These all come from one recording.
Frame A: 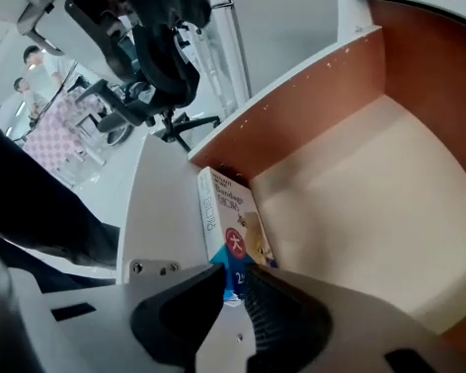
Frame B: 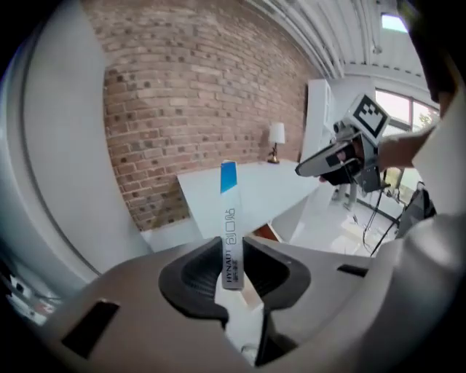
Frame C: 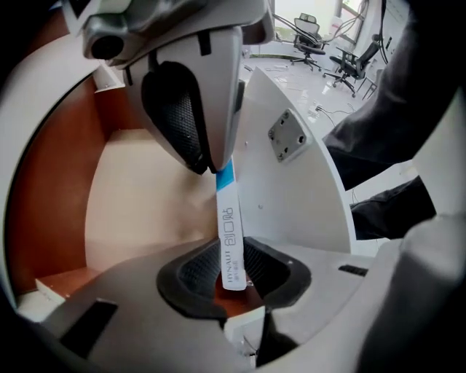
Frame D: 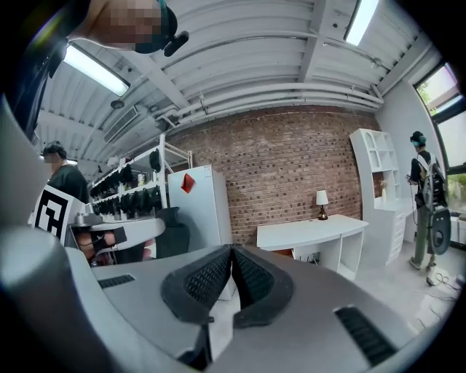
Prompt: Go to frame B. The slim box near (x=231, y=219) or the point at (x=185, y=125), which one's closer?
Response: slim box near (x=231, y=219)

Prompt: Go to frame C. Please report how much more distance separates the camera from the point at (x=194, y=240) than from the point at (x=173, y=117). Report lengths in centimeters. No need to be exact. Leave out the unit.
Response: 6

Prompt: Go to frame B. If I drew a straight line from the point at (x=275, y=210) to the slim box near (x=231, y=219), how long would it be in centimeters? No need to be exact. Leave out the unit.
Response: 36

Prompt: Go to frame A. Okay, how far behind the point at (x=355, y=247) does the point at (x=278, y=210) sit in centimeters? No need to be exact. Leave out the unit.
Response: 6

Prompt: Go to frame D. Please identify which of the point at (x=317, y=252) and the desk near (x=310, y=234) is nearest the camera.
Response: desk near (x=310, y=234)

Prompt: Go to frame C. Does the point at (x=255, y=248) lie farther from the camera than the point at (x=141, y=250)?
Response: No.

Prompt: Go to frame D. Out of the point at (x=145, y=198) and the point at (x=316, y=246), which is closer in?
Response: point at (x=145, y=198)

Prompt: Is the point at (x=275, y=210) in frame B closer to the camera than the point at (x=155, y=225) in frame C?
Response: No.

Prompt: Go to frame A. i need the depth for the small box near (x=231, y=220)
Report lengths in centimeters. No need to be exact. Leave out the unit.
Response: 14

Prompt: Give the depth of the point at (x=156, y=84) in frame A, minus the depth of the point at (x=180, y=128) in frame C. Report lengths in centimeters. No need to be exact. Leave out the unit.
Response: 43

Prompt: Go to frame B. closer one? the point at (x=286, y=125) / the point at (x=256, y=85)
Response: point at (x=256, y=85)

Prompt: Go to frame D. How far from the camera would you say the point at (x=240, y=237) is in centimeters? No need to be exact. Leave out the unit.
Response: 152

